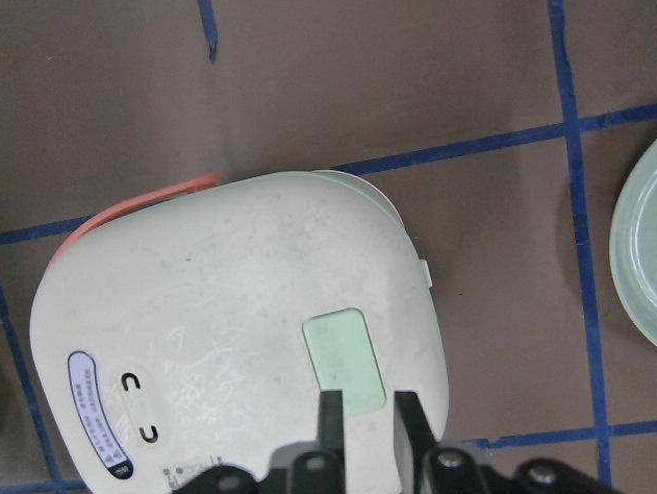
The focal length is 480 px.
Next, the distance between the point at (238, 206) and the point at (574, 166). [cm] 26.1
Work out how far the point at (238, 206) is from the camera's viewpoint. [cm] 19.6
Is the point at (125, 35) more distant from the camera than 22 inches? No
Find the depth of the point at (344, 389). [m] 0.198
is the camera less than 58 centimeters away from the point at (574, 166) Yes
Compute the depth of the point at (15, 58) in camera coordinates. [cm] 38.1
